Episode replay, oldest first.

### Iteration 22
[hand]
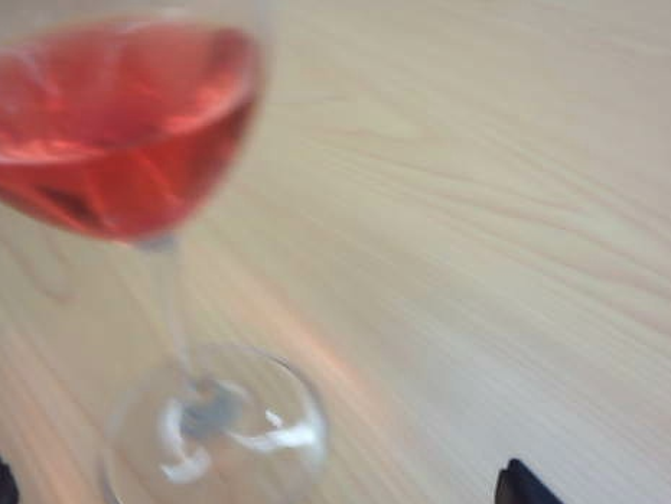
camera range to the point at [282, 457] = 21.8 cm

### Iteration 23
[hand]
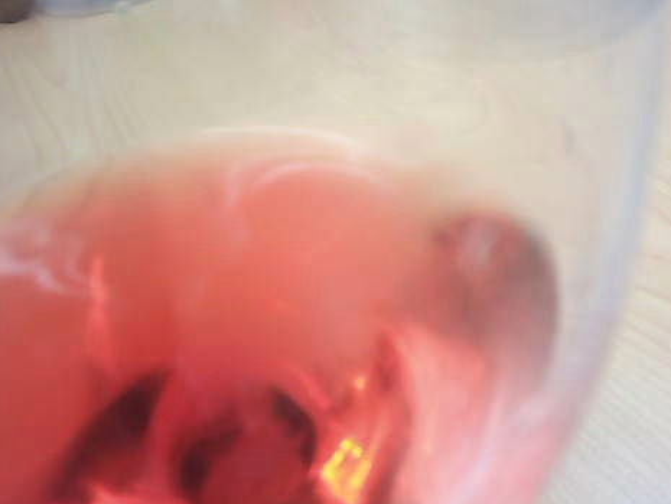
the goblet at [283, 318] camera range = 26.1 cm

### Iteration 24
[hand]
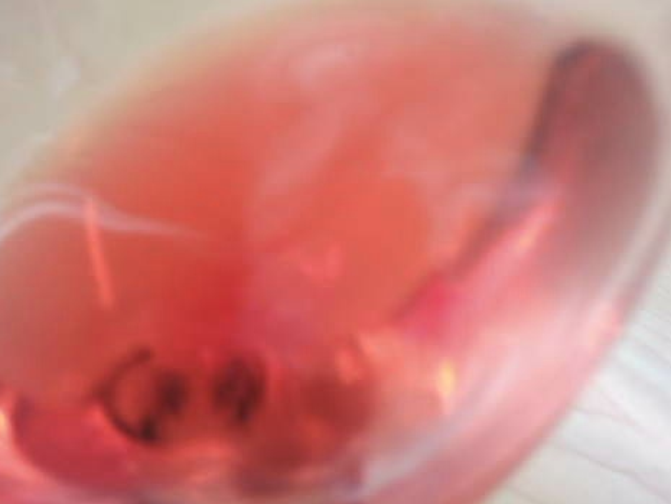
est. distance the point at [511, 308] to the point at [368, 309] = 5.2 cm
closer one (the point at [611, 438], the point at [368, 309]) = the point at [611, 438]
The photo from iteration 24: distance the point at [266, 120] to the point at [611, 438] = 22.4 cm

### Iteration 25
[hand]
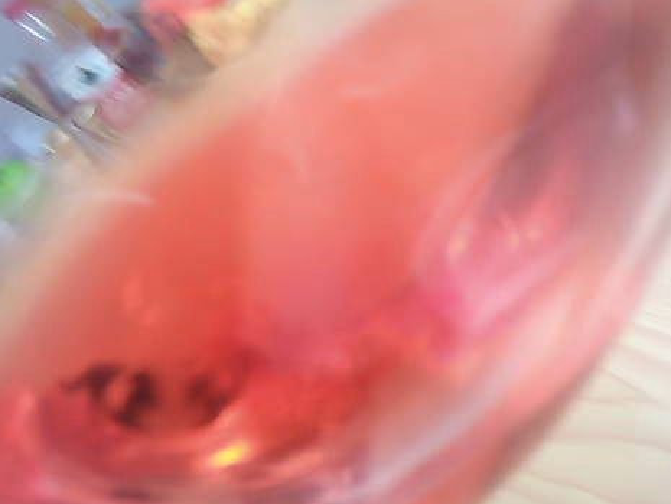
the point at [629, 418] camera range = 23.9 cm
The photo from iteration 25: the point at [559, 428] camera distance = 25.3 cm
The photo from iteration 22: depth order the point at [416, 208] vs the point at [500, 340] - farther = the point at [416, 208]
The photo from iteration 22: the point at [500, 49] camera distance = 45.0 cm
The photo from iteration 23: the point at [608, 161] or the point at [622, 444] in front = the point at [622, 444]
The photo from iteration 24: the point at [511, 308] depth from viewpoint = 23.8 cm
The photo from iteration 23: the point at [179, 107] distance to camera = 45.0 cm
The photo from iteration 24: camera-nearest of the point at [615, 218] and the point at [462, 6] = the point at [615, 218]
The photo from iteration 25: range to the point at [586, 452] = 24.1 cm
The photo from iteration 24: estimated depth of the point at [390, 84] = 34.1 cm
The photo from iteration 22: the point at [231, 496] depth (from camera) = 20.8 cm
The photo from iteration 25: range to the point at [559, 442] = 24.9 cm
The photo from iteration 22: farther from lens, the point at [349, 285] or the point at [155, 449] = the point at [349, 285]
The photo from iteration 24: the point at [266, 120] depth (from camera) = 34.6 cm
